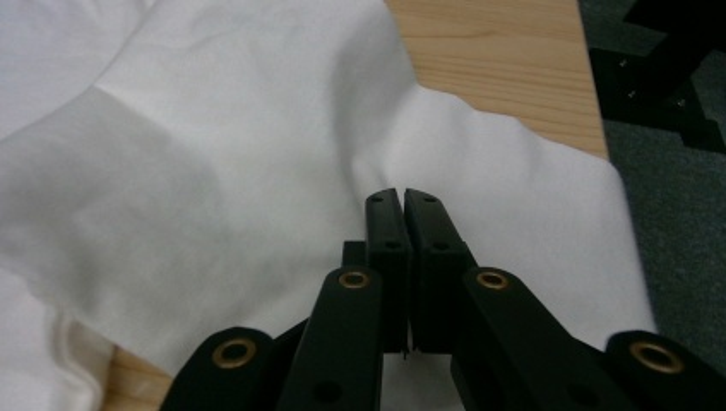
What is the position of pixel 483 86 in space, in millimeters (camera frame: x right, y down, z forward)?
(50, -49, 152)

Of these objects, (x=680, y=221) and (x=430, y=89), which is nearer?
(x=430, y=89)

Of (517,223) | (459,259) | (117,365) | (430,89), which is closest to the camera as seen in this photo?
(459,259)

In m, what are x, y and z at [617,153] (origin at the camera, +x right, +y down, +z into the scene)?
(0.677, -0.138, 0.981)

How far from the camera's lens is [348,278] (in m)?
0.070

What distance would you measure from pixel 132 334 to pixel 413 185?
0.094 m

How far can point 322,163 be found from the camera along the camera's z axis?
127 millimetres

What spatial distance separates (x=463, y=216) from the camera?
122 mm

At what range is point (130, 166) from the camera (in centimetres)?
12.2

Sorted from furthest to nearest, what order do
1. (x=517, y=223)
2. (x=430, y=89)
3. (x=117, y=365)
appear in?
(x=430, y=89), (x=517, y=223), (x=117, y=365)

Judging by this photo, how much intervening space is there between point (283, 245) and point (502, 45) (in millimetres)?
133

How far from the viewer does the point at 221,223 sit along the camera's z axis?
0.384 ft

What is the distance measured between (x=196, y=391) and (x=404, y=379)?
6.3cm

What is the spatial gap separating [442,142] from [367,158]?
29mm

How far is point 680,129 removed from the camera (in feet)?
3.321

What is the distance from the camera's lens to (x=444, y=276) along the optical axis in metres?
0.072

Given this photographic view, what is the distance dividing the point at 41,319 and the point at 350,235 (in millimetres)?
85

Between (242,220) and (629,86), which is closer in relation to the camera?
(242,220)

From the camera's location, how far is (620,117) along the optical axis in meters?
1.024

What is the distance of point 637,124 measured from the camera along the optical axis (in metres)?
1.024

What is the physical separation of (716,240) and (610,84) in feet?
1.638

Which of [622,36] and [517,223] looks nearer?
[517,223]

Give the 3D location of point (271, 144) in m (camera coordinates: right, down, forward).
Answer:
(-0.031, -0.021, 0.129)
